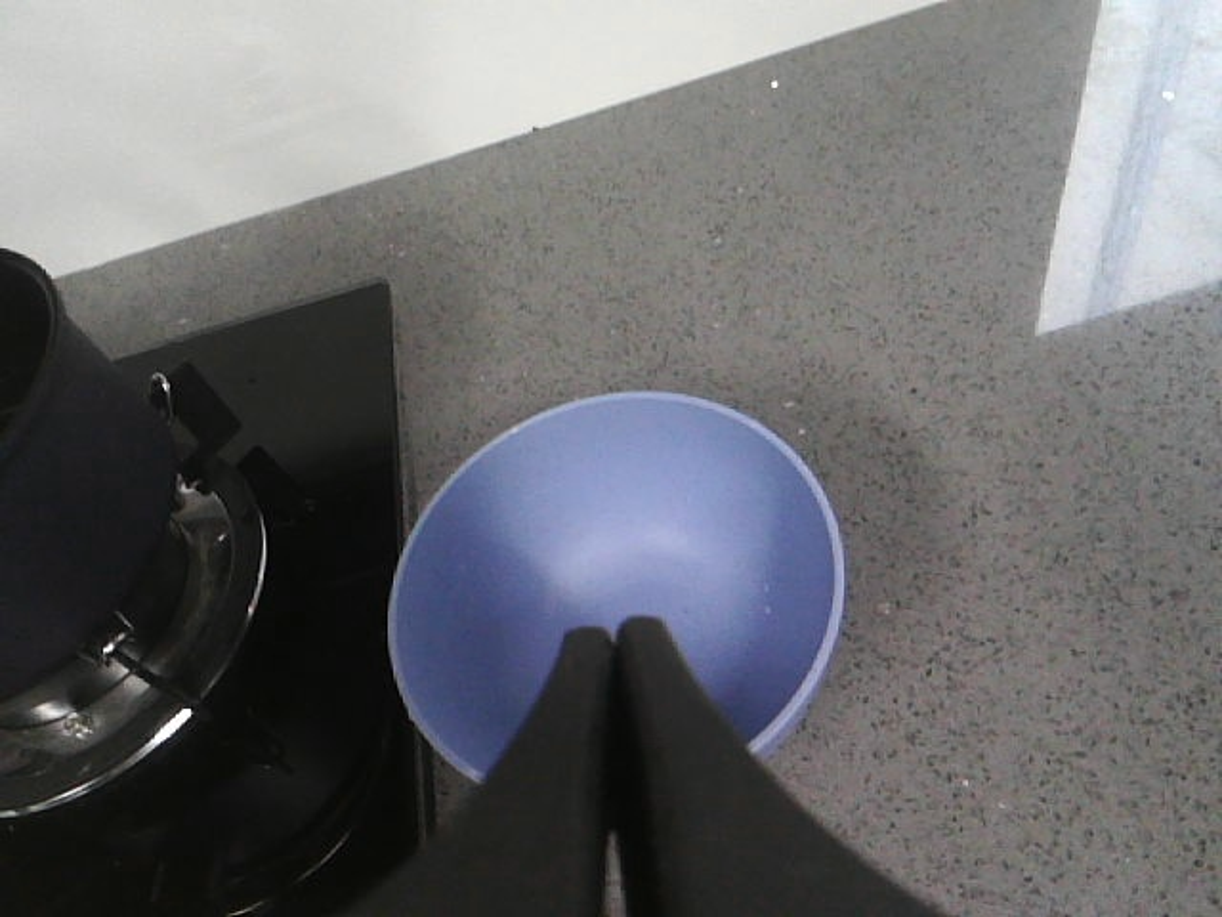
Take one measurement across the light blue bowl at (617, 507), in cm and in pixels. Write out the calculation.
Physical size ≈ 14.9 cm
Edge pixels: (389, 600), (842, 560)
Size in pixels = √((842 − 389)² + (600 − 560)²) = 455 px
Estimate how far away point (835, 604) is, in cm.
28.1
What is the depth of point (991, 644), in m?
0.339
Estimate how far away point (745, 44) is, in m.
0.594
